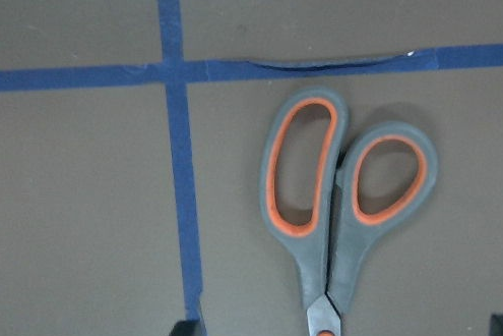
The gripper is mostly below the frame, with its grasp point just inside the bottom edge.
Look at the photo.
forward reach from the jaw tips to the scissors at x=327, y=276 (cm) = 6.5
gripper lateral delta to the scissors at x=327, y=276 (cm; use signs: + is right) = -0.3
